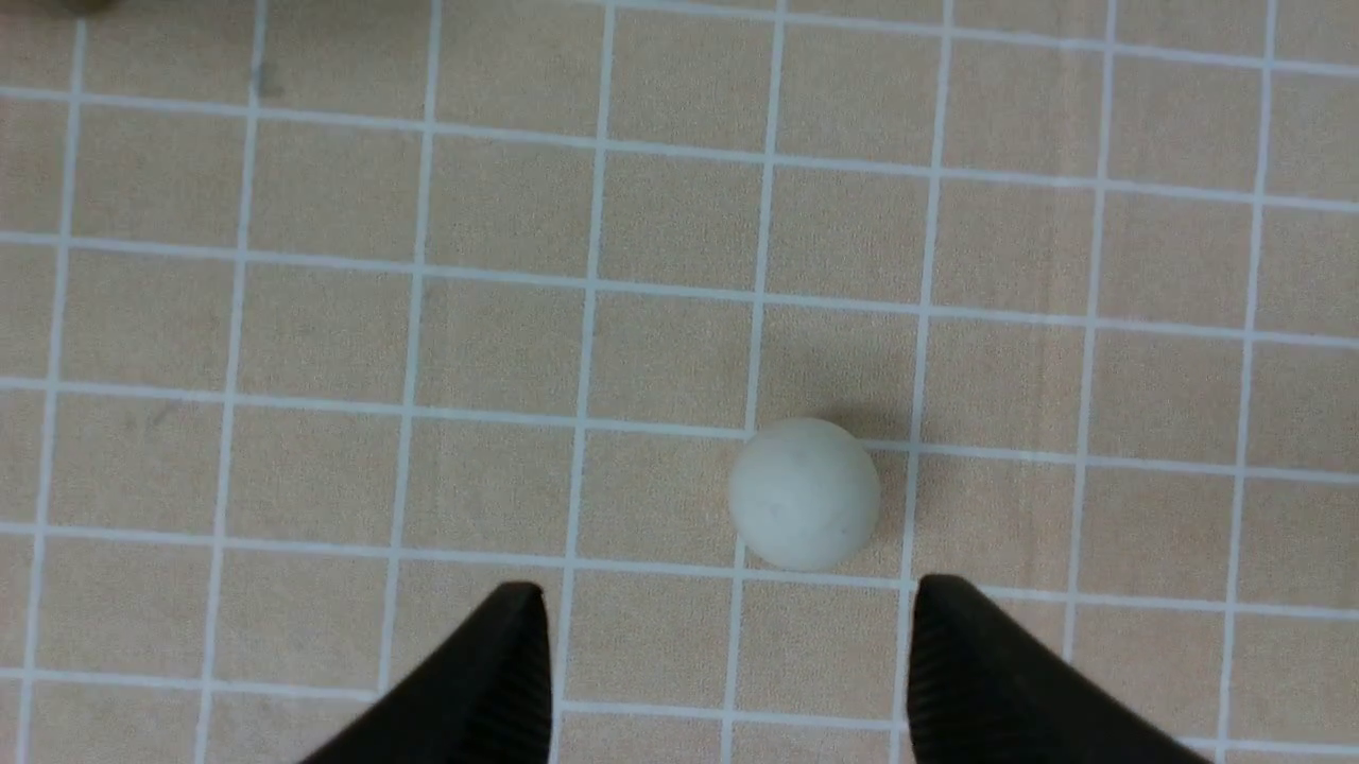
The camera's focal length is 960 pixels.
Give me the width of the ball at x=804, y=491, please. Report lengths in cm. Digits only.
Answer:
3.9
